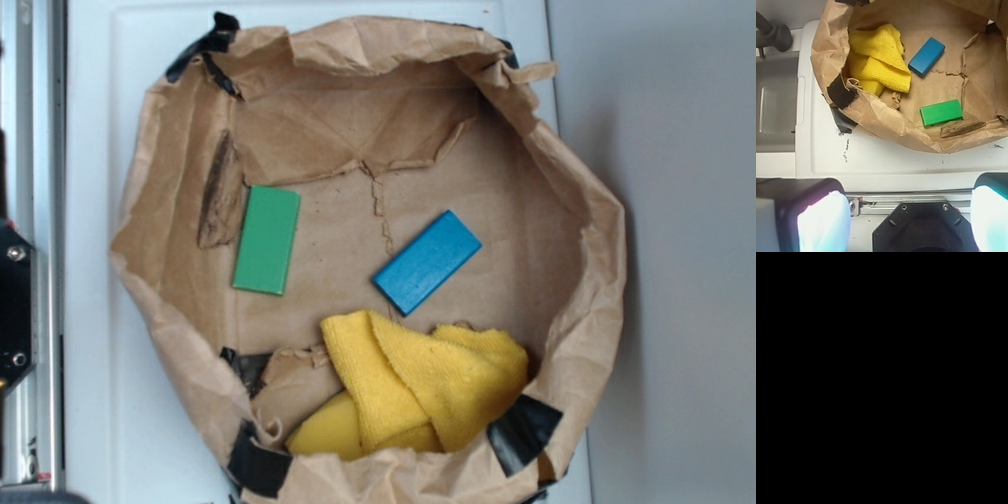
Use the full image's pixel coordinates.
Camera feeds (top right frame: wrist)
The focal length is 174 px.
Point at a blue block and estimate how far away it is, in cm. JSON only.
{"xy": [926, 55], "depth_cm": 27.0}
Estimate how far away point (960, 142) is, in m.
0.141
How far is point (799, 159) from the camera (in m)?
0.280
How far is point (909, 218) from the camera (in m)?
0.248
